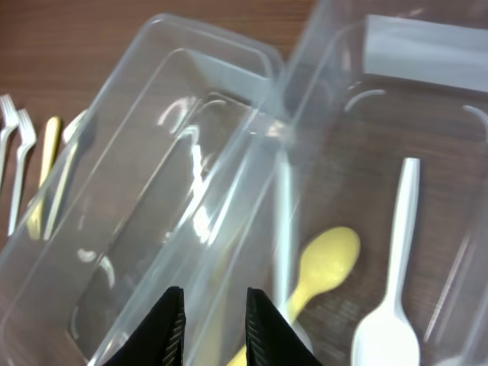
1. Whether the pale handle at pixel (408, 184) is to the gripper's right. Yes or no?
yes
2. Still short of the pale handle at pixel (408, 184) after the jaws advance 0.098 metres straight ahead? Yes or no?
yes
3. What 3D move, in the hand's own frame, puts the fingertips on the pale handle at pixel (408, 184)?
0.135 metres to the right; 0.026 metres down; 0.138 metres forward
